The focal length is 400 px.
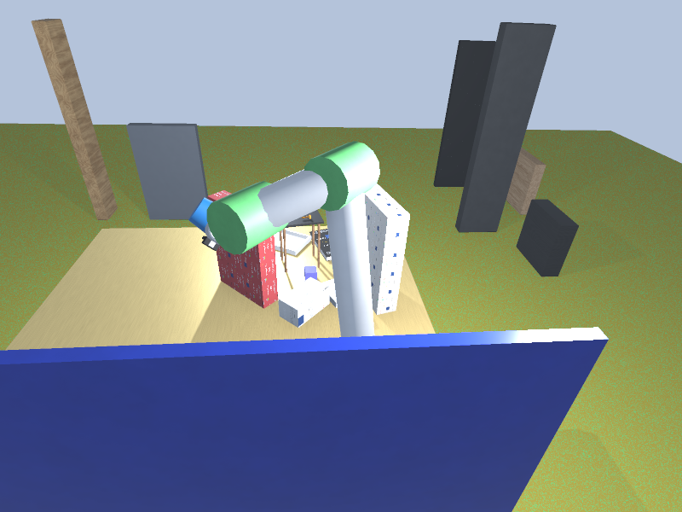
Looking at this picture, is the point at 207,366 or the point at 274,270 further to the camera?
the point at 274,270

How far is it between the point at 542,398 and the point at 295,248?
96.8cm

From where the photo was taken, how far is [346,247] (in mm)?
636

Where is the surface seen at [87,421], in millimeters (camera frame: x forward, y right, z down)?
(472, -296, 193)

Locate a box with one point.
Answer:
[303, 301]

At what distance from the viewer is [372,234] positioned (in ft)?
3.433

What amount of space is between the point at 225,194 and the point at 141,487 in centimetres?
71.0

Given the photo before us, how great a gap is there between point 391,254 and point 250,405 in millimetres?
609

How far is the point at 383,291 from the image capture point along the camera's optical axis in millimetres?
1074

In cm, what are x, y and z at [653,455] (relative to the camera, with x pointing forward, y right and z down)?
(170.8, 132.1, 84.2)

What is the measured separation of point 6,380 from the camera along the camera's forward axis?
1.392 ft

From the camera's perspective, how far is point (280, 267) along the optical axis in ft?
4.223

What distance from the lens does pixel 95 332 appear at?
40.25 inches

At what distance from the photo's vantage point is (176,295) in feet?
3.783

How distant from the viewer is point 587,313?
246.0cm

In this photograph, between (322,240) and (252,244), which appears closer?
(252,244)

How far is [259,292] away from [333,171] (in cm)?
61.4

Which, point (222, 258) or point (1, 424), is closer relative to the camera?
point (1, 424)
